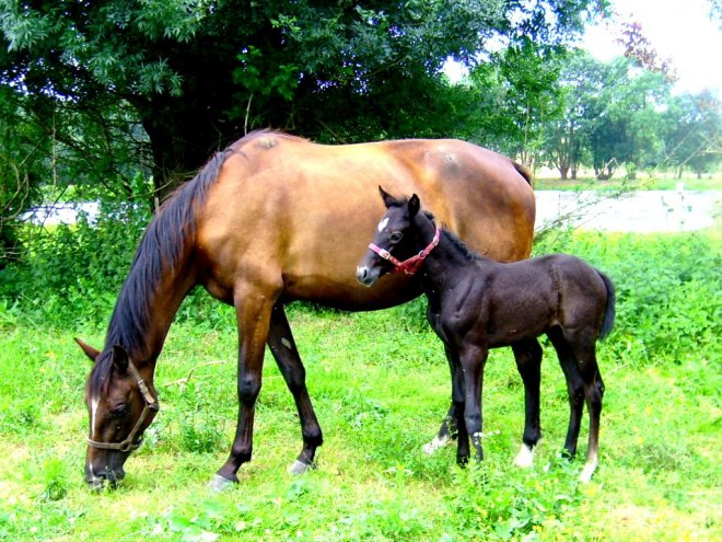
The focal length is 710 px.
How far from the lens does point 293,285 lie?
4512 millimetres

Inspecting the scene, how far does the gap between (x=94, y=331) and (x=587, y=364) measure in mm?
5551

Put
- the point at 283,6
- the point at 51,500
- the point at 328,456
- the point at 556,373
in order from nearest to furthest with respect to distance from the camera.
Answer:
the point at 51,500 → the point at 328,456 → the point at 556,373 → the point at 283,6

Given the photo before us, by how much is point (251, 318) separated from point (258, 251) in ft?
1.35

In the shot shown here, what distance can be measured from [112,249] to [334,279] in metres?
5.10

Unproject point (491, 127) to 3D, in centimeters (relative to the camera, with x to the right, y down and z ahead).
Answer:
(183, -201, 995)

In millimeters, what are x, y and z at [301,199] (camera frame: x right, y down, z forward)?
(-381, -454, 4531)

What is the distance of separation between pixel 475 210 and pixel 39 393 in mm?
3870

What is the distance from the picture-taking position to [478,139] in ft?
33.6

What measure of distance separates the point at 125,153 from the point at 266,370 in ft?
14.5

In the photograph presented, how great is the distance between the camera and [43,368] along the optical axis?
6.33 metres

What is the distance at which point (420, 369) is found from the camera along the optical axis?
22.1ft

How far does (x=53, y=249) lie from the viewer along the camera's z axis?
9.15m

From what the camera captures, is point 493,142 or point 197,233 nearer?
point 197,233

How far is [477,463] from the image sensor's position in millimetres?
3938

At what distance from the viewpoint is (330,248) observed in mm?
4504

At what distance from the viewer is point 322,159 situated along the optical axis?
15.5 feet

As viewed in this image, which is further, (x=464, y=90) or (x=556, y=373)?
(x=464, y=90)

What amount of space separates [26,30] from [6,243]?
375 centimetres

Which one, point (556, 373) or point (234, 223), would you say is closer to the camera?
point (234, 223)

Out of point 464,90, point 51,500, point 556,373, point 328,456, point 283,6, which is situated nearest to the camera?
point 51,500

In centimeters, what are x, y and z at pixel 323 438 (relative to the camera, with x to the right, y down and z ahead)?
(-26, 117, 498)

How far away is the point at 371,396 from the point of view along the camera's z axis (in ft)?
19.6
